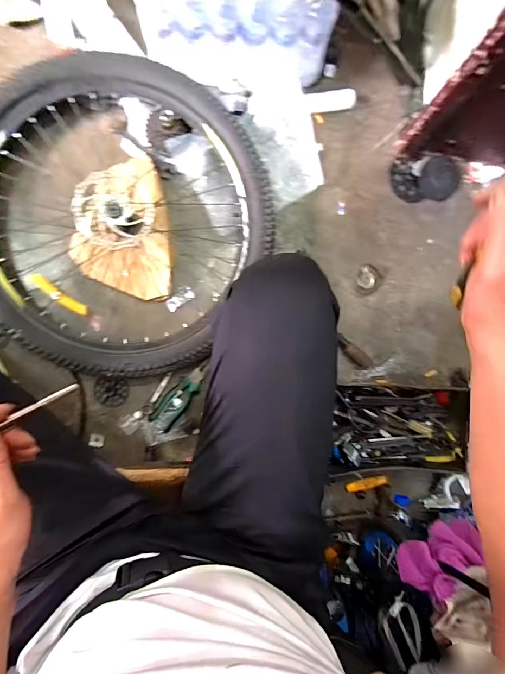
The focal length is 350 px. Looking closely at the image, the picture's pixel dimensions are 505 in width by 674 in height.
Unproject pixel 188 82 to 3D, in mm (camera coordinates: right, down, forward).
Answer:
(-136, -529, 852)

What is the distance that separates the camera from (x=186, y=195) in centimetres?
87.9

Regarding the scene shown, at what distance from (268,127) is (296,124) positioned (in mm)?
73

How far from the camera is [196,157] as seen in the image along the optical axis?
2.858 feet

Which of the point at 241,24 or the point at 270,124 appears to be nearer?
the point at 241,24

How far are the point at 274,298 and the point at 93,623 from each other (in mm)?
345

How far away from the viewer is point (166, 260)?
83.1 centimetres

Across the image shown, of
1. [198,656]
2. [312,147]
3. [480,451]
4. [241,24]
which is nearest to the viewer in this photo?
[198,656]

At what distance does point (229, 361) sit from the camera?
37.7 cm

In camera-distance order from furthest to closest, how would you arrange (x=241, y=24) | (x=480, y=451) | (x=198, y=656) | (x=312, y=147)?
(x=312, y=147)
(x=241, y=24)
(x=480, y=451)
(x=198, y=656)

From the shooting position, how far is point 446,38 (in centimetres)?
89.7

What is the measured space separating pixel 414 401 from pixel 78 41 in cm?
109.7

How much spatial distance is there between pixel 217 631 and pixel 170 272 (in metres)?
0.711

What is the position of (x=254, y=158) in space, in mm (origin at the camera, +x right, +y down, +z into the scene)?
(4, -375, 835)

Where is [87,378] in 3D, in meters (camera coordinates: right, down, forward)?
(-0.375, 0.102, 0.794)

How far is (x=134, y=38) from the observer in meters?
0.865

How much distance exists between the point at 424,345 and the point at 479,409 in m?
0.674

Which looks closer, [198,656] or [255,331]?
[198,656]

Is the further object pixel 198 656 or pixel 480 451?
pixel 480 451

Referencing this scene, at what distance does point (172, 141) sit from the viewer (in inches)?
33.85

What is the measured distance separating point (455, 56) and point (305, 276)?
83.7cm

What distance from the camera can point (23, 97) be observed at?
0.803m

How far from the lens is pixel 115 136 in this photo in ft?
2.815
